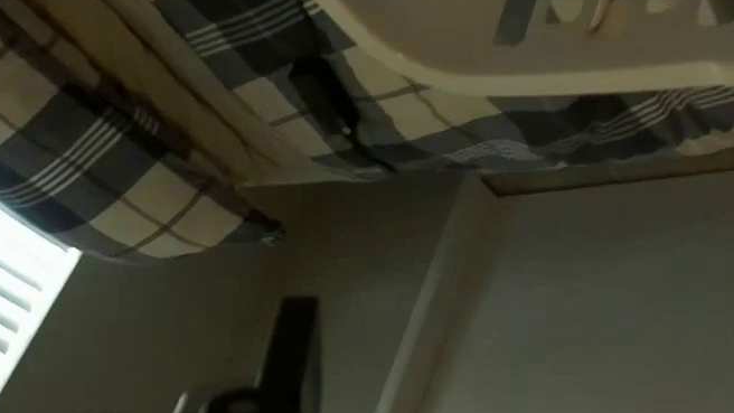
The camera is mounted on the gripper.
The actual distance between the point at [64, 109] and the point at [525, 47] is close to 72.5 centimeters.
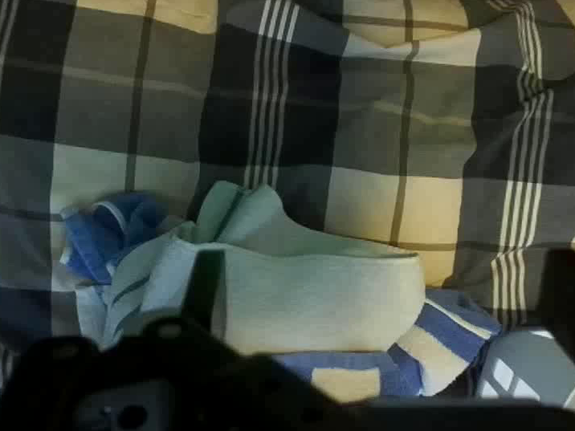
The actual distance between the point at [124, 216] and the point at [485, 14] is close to 47.6 centimeters.
